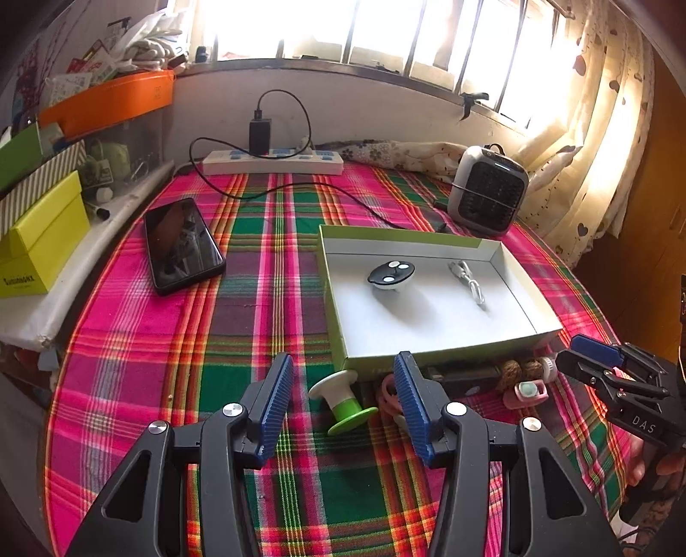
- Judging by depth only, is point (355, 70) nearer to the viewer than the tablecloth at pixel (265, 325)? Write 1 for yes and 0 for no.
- 0
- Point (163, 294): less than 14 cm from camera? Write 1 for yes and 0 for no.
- 0
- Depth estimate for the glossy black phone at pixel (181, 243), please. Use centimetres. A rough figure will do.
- The glossy black phone at pixel (181, 243) sits about 24 cm away.
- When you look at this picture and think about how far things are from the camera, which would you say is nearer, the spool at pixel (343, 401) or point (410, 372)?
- The nearer one is point (410, 372).
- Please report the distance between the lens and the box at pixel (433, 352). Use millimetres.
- Roughly 165 mm from the viewpoint.
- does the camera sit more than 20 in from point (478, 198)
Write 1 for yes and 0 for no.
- 0
